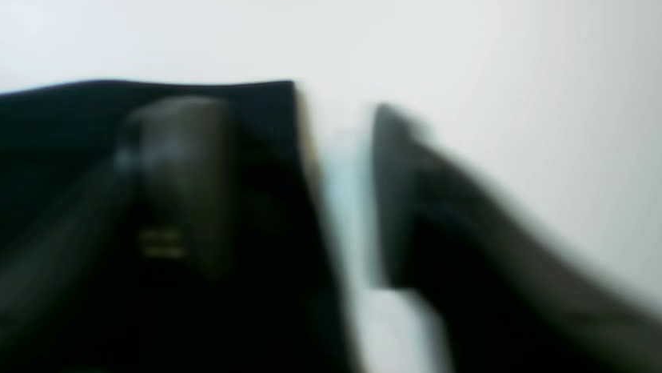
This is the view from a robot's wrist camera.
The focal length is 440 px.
Input: The spot at (131, 24) — depth, in metres?
Output: 0.109
Input: State how much farther from the camera the spot at (637, 61) is than the spot at (201, 83). Report lengths in metres.
Output: 0.020
Input: Depth check: is the spot at (632, 265) in front of the spot at (354, 229) from the camera's point of view?
Output: No
Input: Has the spot at (120, 38) got more than 0.2 m of space between it and the camera?
Output: No
Input: Distance of the spot at (378, 36) from camera < 0.15 m?
Output: Yes
Input: What distance is there between the spot at (632, 265) and the spot at (354, 229), in metres?
Output: 0.085
Input: How far is it from the spot at (637, 61) over to the spot at (378, 36), in metres?
Output: 0.077
